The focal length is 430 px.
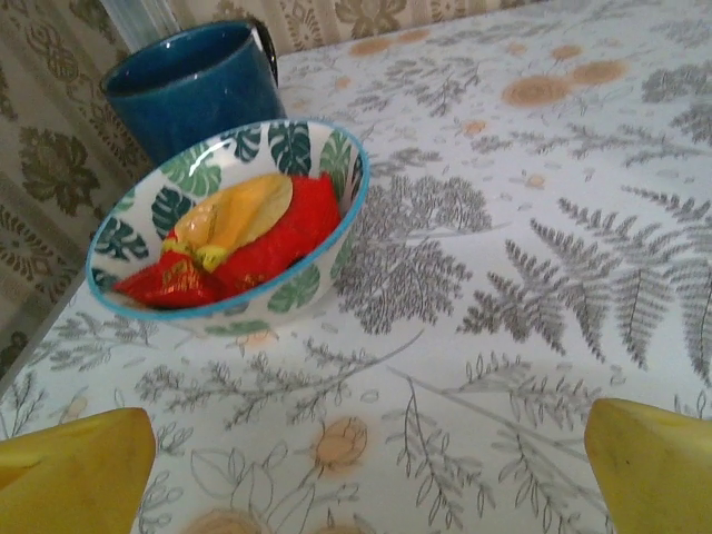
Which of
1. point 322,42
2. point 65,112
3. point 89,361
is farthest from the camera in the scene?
point 322,42

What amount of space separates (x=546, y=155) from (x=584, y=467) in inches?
6.49

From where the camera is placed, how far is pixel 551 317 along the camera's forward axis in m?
0.170

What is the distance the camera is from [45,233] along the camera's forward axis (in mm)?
326

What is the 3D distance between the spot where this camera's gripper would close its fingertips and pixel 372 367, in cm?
8.1

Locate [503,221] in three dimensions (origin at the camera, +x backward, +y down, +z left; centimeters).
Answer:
(-21.1, -2.2, -7.0)

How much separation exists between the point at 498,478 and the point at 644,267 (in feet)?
0.346

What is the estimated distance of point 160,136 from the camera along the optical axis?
22.3cm

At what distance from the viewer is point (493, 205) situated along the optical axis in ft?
0.722

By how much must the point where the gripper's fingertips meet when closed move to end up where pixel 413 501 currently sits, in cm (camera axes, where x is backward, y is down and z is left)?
(-4.4, 4.1, -1.5)

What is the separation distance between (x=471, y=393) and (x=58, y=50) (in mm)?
410

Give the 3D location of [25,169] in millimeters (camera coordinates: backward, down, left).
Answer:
(-316, -72, 247)

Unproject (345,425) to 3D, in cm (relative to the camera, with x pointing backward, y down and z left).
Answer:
(-16.1, 5.9, 0.5)

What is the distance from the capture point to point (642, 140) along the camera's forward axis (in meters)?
0.225

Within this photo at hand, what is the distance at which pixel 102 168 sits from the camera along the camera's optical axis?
0.382m

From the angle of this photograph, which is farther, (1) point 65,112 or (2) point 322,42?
(2) point 322,42

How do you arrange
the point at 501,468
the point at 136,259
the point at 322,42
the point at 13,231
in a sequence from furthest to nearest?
the point at 322,42
the point at 13,231
the point at 136,259
the point at 501,468

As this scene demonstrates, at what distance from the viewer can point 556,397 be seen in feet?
0.489

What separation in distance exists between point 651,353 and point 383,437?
99 mm

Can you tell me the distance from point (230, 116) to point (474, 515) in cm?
20.7

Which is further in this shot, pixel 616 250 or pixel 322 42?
pixel 322 42

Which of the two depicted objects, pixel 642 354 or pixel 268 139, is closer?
pixel 642 354

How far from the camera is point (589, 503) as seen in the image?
4.97 inches

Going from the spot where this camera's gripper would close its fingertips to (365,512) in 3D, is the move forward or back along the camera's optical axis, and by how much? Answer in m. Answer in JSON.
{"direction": "forward", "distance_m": 0.046}

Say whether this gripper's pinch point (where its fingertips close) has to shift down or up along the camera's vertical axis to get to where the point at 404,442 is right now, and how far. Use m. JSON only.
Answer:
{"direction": "down", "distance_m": 0.027}

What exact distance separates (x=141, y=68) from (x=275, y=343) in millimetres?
188

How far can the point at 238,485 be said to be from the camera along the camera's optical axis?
0.509 feet
